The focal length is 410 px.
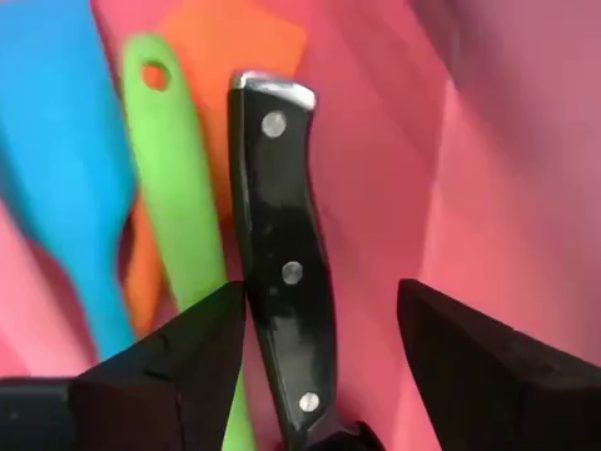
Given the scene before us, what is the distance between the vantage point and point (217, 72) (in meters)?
0.109

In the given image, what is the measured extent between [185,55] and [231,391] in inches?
3.37

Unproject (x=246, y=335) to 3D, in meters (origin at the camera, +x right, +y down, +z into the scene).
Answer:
(-0.017, 0.033, 0.122)

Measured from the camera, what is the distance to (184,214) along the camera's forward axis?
0.103 meters

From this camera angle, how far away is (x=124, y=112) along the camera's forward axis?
0.102 meters

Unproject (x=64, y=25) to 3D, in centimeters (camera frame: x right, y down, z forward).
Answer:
(-5.7, -4.9, 9.6)

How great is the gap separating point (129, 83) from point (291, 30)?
4.7 centimetres

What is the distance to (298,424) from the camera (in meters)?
0.117

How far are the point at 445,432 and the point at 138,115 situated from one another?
0.098m

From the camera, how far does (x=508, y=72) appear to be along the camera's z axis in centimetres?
13.0

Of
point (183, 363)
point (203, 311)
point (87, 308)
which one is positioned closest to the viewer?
point (183, 363)

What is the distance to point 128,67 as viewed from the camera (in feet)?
0.317

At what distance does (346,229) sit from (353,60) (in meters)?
0.050

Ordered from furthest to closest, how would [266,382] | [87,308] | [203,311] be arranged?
[266,382] > [87,308] > [203,311]

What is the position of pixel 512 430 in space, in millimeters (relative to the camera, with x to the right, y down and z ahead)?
(32, 31, 62)

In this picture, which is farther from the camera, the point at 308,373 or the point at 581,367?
the point at 308,373

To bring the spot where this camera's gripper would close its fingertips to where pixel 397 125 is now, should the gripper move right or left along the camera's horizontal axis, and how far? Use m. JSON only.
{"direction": "right", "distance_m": 0.024}

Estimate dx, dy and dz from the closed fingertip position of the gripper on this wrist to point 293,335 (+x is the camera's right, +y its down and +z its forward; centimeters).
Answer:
(-0.8, 1.0, 0.3)

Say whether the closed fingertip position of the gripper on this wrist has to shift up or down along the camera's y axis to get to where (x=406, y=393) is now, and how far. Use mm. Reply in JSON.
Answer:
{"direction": "down", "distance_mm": 38}

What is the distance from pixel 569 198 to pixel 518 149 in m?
0.028

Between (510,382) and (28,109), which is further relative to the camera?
(28,109)

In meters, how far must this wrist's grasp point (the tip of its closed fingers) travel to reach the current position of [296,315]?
0.009

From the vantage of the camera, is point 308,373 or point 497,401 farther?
point 308,373

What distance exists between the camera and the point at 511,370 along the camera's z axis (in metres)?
0.062

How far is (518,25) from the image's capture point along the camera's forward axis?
12.8 centimetres

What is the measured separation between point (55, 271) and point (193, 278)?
0.128ft

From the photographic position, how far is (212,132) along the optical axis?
0.363 feet
